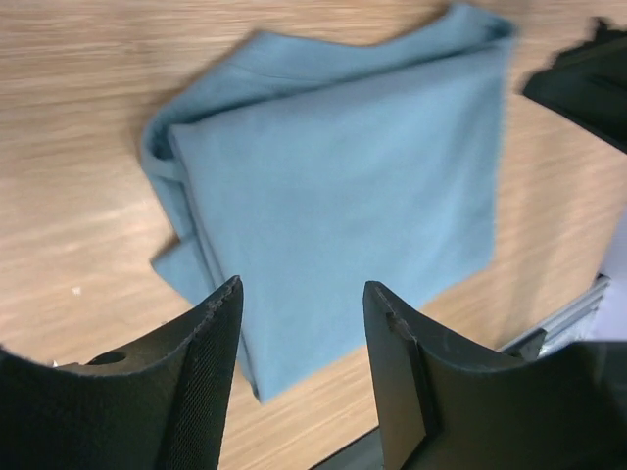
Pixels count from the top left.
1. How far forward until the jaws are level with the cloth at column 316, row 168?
About 10.7 cm, forward only.
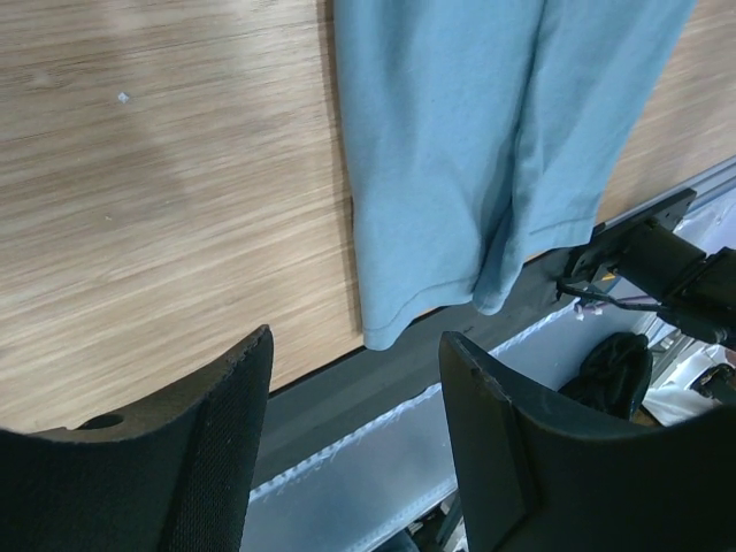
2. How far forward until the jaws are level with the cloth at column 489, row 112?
About 13.5 cm, forward only.
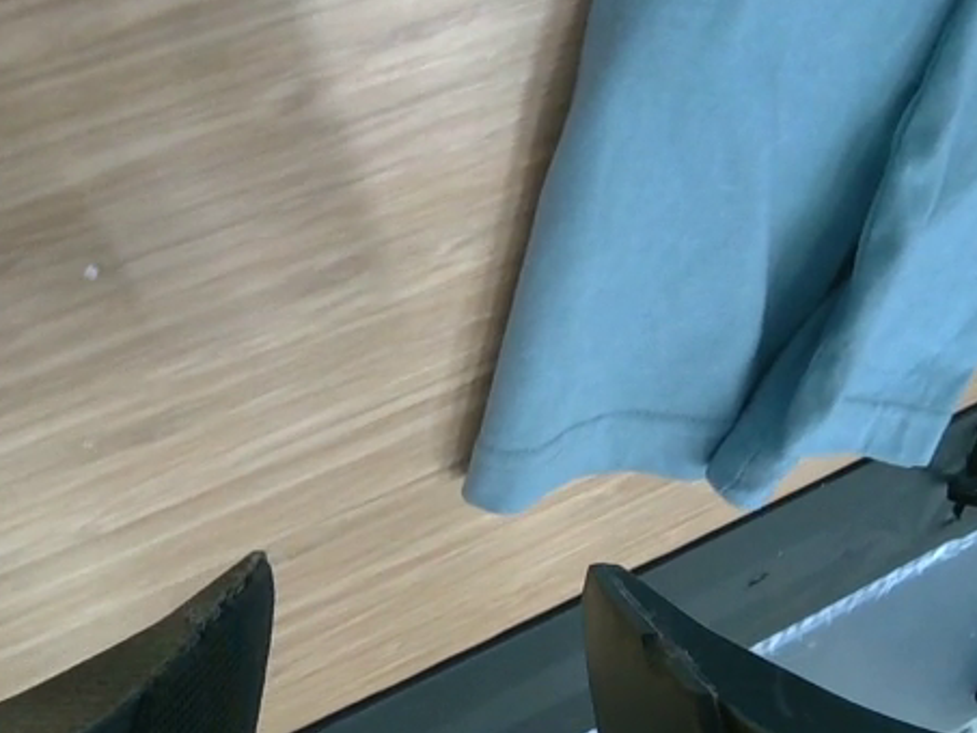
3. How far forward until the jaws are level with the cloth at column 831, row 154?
About 13.2 cm, forward only.
